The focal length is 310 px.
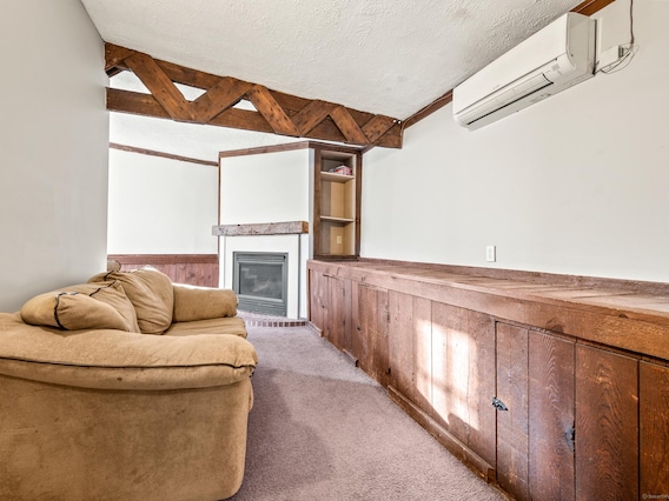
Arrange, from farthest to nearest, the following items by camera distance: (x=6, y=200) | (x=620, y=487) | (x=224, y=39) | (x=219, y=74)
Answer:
(x=219, y=74), (x=224, y=39), (x=6, y=200), (x=620, y=487)

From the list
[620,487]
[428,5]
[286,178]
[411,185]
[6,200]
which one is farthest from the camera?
[286,178]

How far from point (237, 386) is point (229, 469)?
1.10ft

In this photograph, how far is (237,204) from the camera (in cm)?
455

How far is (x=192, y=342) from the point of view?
1106mm

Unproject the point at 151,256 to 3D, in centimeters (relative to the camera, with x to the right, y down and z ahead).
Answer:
(-280, 10, 461)

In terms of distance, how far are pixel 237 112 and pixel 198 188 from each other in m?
2.81

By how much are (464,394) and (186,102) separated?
272cm

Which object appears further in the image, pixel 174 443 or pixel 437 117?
pixel 437 117

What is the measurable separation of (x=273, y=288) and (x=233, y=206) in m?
1.39

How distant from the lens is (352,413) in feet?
6.49

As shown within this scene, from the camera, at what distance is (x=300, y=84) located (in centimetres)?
256

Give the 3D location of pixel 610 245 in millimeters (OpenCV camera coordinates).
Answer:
(1351, -25, 1540)

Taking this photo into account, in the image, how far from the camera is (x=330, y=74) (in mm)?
2421

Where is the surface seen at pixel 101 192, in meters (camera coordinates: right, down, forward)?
(-1.70, -0.42, 2.20)

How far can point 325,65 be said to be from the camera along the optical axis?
2.29 meters

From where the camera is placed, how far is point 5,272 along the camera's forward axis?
49.9 inches

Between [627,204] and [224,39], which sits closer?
[627,204]

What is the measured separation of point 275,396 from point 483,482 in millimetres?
1323

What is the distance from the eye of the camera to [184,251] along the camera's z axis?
4905 millimetres

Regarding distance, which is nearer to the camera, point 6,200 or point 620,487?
point 620,487

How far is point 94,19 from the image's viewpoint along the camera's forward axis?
1.93 metres

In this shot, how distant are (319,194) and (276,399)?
104 inches
